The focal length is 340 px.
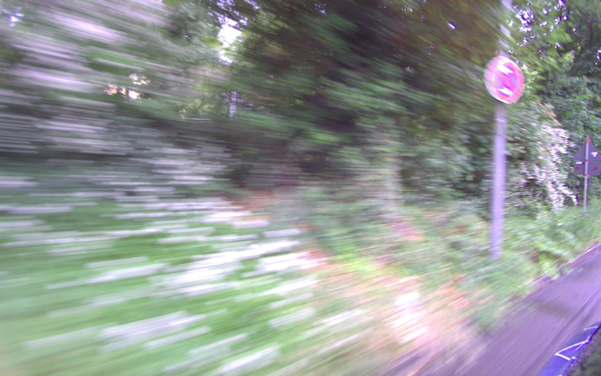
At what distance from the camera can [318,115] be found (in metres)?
4.96

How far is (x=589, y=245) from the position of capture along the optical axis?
7565 mm

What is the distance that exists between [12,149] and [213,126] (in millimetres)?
2063

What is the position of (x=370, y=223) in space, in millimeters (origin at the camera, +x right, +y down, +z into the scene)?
(937, 447, 4545)

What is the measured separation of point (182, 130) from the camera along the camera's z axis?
4128 millimetres

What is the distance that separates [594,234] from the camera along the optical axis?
318 inches

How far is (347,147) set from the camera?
4.75m

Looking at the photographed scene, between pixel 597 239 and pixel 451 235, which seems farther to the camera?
pixel 597 239

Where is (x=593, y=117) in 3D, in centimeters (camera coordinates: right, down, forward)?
(1371, -318, 1613)

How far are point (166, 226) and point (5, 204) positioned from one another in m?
1.28

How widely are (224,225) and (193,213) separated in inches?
22.6

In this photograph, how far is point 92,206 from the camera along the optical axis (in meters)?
3.35

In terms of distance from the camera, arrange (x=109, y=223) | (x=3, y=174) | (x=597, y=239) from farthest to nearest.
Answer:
(x=597, y=239)
(x=109, y=223)
(x=3, y=174)

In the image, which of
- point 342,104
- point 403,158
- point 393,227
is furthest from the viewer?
point 403,158

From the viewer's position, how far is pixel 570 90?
47.3ft

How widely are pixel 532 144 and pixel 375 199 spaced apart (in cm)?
800

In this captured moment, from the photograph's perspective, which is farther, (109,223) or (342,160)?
(342,160)

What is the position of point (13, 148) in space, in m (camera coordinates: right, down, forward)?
(-2.62, -0.35, 3.04)

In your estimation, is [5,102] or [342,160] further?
[342,160]

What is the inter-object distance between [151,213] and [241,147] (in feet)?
7.60

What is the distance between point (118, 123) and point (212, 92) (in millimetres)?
1130

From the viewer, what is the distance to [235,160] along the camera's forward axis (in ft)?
17.0

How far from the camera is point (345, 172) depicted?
4.83 m
